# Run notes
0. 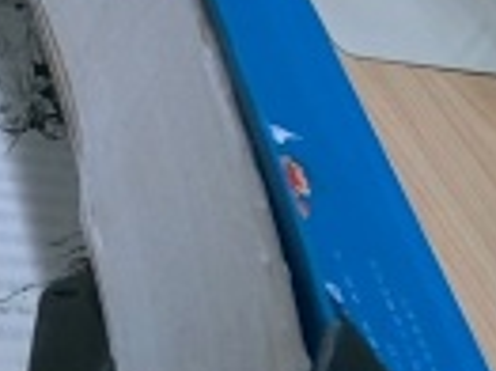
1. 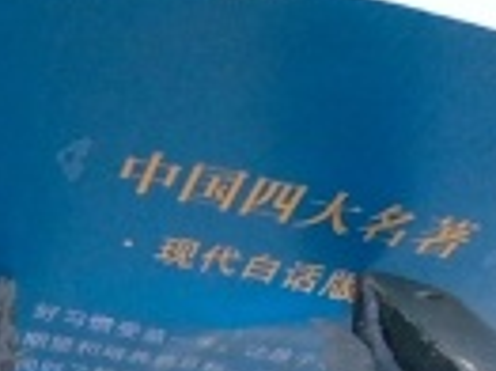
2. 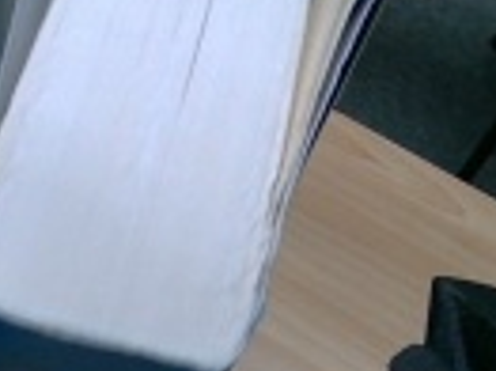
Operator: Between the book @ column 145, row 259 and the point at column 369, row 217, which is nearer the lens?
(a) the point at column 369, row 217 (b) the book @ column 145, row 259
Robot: (b)
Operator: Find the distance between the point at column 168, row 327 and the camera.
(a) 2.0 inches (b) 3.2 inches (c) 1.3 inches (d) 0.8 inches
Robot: (b)
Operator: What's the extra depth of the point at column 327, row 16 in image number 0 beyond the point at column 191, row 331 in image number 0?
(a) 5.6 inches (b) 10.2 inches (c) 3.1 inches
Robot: (b)
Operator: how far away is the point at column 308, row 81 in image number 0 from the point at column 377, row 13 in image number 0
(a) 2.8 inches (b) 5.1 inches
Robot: (b)
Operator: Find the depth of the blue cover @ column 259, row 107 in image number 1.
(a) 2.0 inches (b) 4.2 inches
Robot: (b)
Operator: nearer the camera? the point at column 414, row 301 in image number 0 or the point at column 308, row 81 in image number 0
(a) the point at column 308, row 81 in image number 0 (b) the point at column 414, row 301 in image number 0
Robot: (b)
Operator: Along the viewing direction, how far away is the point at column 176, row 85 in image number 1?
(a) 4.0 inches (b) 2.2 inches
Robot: (a)
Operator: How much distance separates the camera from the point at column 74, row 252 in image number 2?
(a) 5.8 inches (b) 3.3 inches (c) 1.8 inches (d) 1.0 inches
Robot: (b)
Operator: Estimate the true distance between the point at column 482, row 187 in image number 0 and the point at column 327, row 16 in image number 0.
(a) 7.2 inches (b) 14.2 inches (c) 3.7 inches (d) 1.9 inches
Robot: (c)
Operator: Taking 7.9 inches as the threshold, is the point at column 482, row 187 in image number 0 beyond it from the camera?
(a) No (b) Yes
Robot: (b)
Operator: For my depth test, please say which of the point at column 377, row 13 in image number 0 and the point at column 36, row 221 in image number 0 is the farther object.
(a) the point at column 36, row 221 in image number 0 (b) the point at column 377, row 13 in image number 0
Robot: (b)
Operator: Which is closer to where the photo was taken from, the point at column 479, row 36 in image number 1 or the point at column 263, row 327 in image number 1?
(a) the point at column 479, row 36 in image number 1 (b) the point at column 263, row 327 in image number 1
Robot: (a)
